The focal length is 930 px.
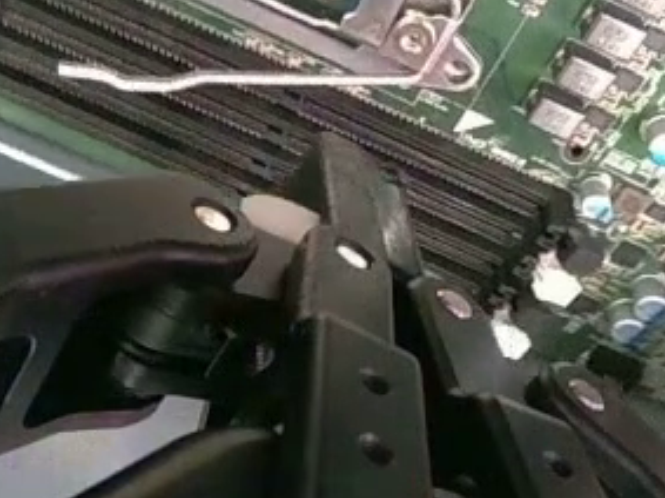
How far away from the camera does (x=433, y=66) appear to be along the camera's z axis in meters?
0.199

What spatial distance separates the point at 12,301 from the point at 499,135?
5.74 inches

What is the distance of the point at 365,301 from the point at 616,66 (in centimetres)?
10.7

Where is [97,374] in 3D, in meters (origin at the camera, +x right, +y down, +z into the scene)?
(-0.027, 0.014, 0.105)

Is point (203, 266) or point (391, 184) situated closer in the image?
point (203, 266)

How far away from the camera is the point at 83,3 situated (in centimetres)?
20.2

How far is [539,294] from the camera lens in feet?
0.699

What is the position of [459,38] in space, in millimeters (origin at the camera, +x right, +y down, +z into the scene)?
(26, -44, 196)

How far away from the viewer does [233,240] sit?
4.29 inches

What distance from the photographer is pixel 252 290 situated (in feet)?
0.366

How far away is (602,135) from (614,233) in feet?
0.091

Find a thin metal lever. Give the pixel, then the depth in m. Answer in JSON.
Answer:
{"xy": [238, 73], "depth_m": 0.207}

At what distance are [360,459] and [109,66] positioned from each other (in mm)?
153

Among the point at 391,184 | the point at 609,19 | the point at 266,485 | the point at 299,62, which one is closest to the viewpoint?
the point at 266,485

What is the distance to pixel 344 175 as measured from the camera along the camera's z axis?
0.146 metres

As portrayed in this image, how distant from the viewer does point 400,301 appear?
0.127m

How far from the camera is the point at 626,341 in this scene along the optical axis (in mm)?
242

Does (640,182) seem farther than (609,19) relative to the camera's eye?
Yes
